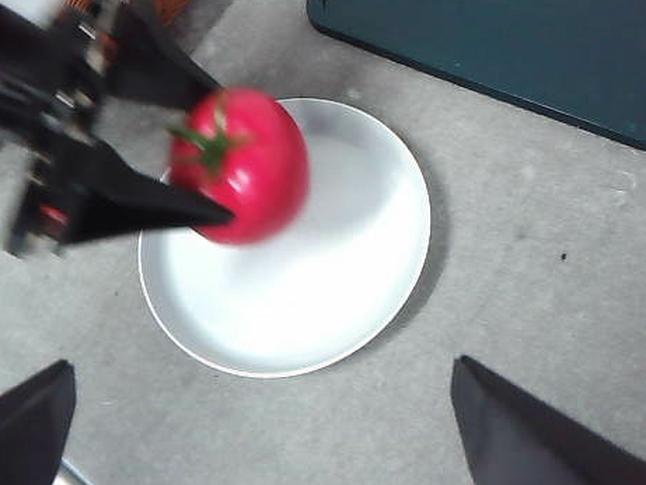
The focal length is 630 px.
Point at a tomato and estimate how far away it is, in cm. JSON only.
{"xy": [238, 147], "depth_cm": 29.2}
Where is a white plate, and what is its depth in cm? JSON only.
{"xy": [282, 306], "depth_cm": 38.2}
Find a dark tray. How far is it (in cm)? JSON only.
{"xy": [552, 3], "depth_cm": 40.8}
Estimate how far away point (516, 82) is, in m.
0.393
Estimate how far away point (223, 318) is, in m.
0.389
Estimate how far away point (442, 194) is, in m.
0.383
